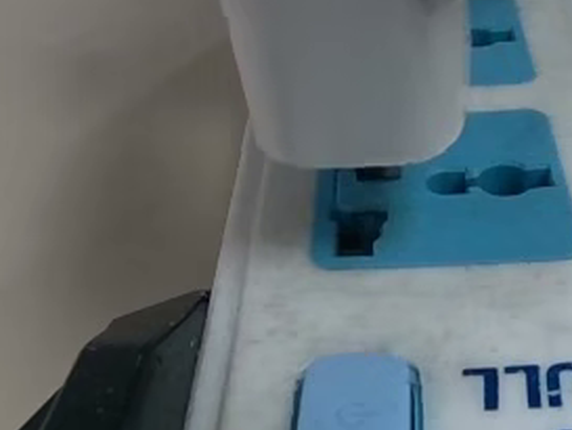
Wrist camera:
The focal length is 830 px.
Input: Where in the image can you see a blue socket?
Output: <453, 187>
Input: how far between the point at <436, 267> and the point at <126, 170>
Measure in inches. No need to be exact. Use a full sentence.
Output: The segment joining the point at <436, 267> and the point at <126, 170> has a length of 4in.
Input: Does this frame include the power strip? True or false?
Output: True.
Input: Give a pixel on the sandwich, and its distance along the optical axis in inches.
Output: I can't see the sandwich here.
Input: If I'm looking through this camera, how far away is the point at <399, 330> in inches? No need to be exact. Use a full sentence.
Output: The distance between the camera and the point at <399, 330> comes out to 3in.
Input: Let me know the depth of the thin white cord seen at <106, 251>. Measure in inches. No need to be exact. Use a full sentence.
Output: I'd need a view that shows the thin white cord, and this one doesn't.
